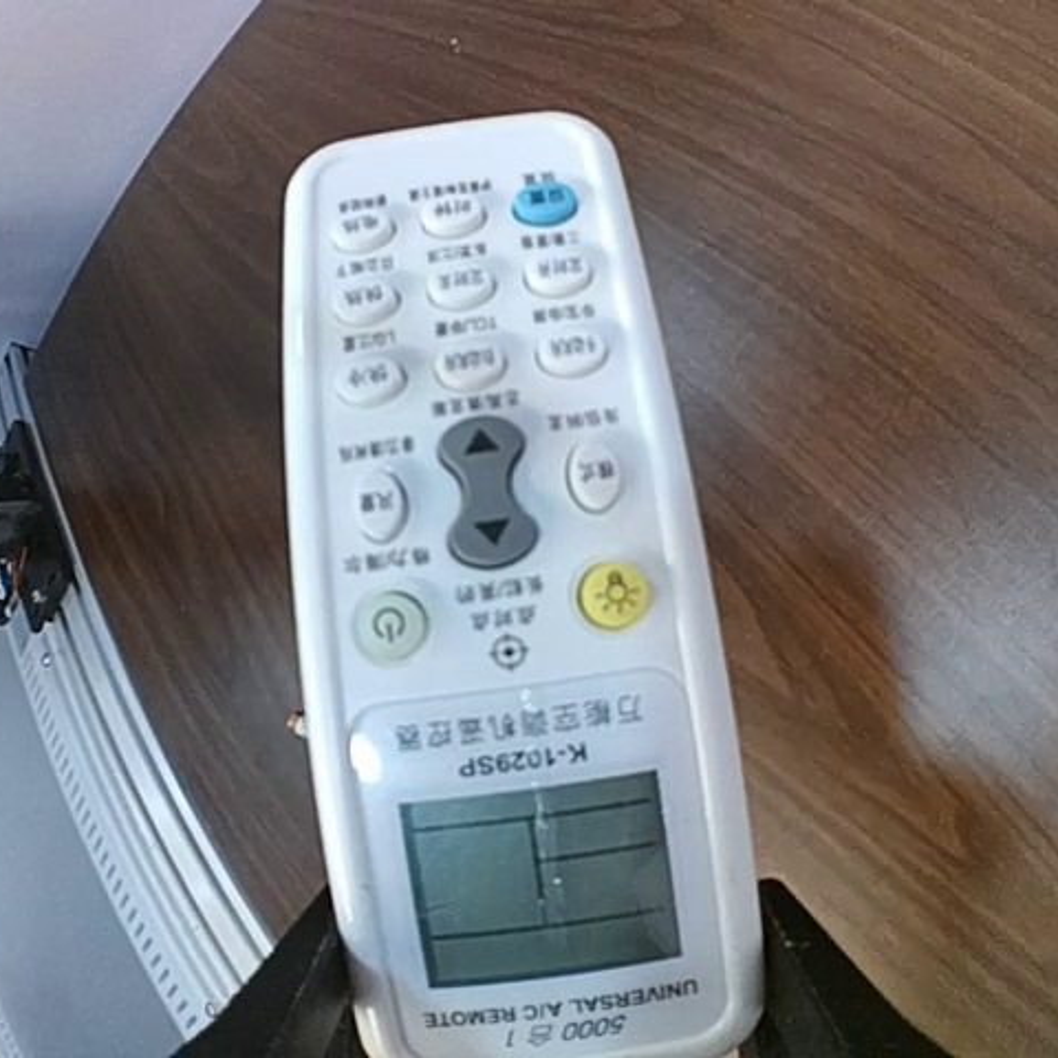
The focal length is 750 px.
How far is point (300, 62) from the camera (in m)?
0.429
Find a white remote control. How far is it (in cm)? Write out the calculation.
Pixel: (523, 732)
Edge pixels: (297, 630), (708, 573)
Apparent size = √((708 - 297)² + (630 - 573)²) = 415 px
Real size ≈ 4.7 cm
Distance from the camera = focal length · real size / apparent size = 750 · 4.7 / 415 = 8.5 cm
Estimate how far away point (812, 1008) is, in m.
0.062
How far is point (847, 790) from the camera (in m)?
0.218
